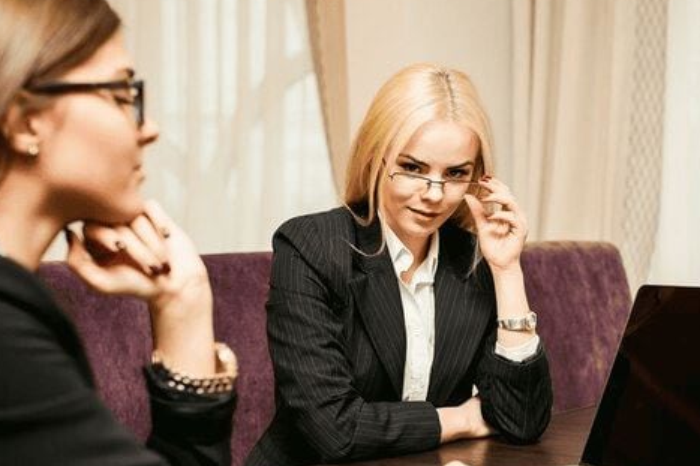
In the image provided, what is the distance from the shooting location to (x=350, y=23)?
3.66m

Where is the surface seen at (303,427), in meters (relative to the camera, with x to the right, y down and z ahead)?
(-0.08, 0.32, 1.78)

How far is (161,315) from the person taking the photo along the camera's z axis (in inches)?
51.6

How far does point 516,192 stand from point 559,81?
1.26 ft

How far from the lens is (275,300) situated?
1966 mm

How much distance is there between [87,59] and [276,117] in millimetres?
3154

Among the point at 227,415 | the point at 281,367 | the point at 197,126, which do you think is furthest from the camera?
the point at 197,126

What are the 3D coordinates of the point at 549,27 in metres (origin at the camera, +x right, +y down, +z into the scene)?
(0.63, -0.64, 3.39)

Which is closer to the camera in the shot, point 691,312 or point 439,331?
point 691,312

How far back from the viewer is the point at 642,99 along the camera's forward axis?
124 inches

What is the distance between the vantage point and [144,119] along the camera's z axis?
1.19 meters

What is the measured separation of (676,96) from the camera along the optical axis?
3058 mm

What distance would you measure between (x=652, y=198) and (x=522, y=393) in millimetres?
1456

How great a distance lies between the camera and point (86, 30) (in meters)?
1.05

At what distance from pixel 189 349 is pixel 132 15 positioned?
11.9 feet

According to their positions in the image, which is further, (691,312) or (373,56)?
(373,56)

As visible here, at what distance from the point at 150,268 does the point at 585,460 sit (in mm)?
667

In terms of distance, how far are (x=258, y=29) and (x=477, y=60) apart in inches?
43.0

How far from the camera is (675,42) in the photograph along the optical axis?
3.07 metres

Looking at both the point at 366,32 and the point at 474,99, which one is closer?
the point at 474,99

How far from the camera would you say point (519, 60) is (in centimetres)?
347

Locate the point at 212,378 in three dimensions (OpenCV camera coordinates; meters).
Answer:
(-0.16, 0.17, 1.29)

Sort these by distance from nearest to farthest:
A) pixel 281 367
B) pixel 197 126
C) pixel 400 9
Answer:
pixel 281 367, pixel 400 9, pixel 197 126
